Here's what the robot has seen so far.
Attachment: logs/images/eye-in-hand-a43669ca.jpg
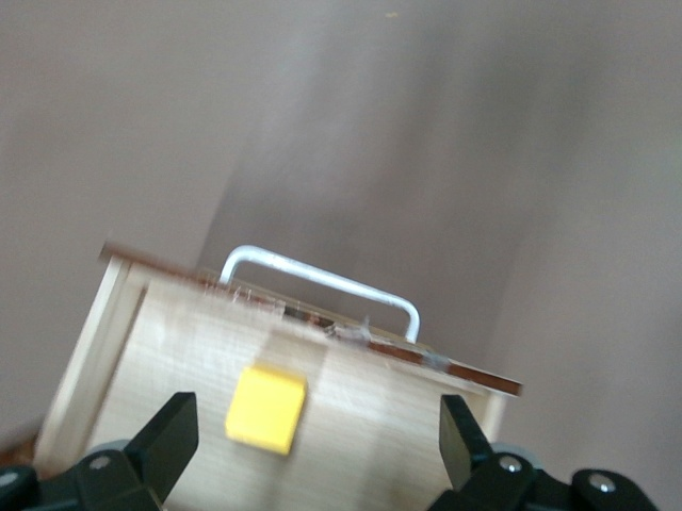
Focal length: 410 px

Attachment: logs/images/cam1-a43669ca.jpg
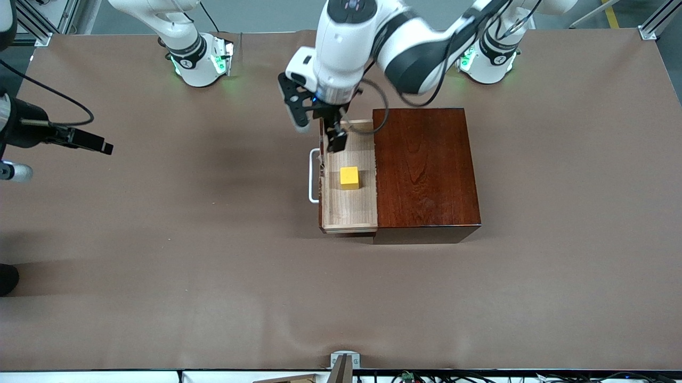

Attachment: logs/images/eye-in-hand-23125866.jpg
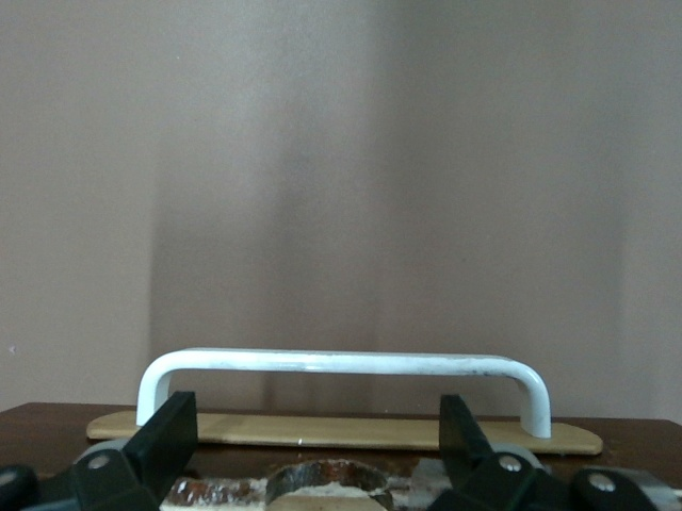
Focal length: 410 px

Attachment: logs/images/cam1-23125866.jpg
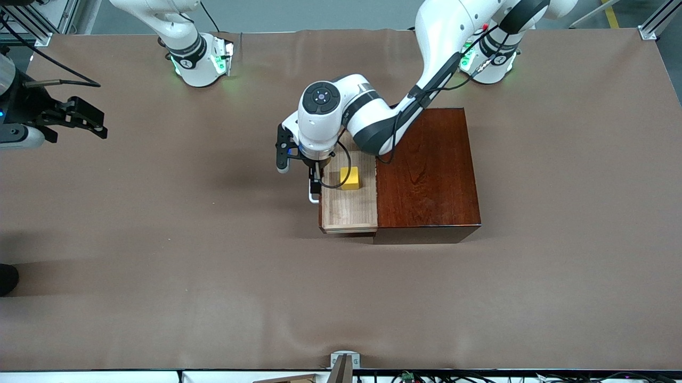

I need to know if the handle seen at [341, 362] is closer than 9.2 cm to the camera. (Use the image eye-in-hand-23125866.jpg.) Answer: No.
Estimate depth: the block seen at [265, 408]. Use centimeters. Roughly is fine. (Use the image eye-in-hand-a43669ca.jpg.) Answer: Approximately 31 cm.
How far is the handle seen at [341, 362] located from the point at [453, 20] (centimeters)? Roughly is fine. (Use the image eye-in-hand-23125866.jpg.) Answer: Around 27 cm, point to point.
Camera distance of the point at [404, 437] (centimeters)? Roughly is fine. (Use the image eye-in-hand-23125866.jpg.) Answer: It's roughly 16 cm from the lens.
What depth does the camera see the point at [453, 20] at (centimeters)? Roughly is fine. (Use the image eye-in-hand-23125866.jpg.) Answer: About 31 cm from the camera.
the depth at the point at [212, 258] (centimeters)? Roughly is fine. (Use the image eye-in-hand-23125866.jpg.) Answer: 31 cm from the camera.
